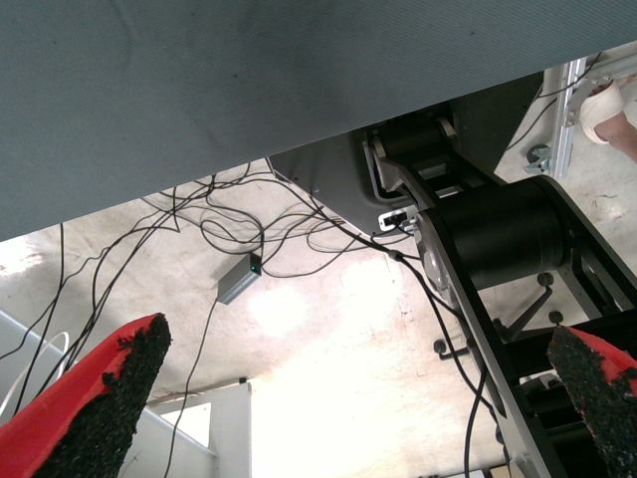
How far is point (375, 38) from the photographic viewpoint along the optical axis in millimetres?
165

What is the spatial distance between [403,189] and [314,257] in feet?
2.337

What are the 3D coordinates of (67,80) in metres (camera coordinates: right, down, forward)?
(-0.107, -0.067, 0.158)

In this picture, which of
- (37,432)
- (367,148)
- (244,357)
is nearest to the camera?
(37,432)

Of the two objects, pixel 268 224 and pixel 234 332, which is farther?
pixel 234 332

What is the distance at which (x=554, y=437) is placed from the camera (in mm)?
345

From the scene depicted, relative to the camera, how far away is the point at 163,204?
3.916 ft

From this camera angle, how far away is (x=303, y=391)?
209.5 centimetres

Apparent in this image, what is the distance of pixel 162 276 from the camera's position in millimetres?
1399

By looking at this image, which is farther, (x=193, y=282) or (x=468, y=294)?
(x=193, y=282)

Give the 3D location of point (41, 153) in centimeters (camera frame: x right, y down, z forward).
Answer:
(-13.1, -4.1, 17.7)

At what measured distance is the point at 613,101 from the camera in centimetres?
106.6

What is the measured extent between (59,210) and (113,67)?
85mm

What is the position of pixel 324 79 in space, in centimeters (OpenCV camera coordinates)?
(0.0, -7.4, 17.4)

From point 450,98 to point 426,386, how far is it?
2314 millimetres

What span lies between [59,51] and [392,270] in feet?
4.755

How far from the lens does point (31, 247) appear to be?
4.022ft

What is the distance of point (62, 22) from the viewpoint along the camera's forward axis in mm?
145

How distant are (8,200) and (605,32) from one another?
29.8 centimetres

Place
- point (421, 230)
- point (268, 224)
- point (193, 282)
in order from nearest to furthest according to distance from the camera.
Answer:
point (421, 230)
point (268, 224)
point (193, 282)

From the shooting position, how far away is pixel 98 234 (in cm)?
122.8

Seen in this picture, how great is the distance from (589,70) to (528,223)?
828 mm

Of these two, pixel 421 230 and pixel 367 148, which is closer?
pixel 421 230
